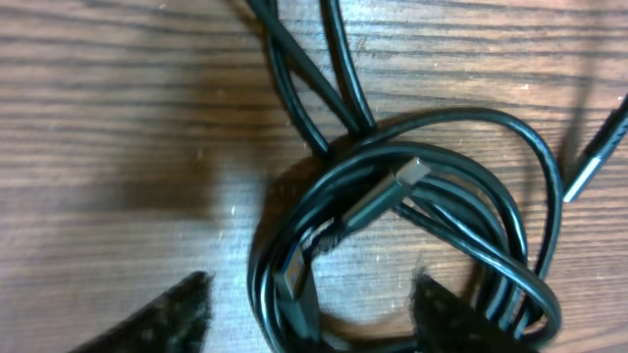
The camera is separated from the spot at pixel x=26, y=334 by 117 millimetres.
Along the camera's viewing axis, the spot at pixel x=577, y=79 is 115 millimetres out.
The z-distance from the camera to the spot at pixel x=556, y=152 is 124 millimetres.
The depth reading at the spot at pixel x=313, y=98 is 104 millimetres.
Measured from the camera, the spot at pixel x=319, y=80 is 100 millimetres away.
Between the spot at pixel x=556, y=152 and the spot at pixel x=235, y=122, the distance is 123 millimetres.
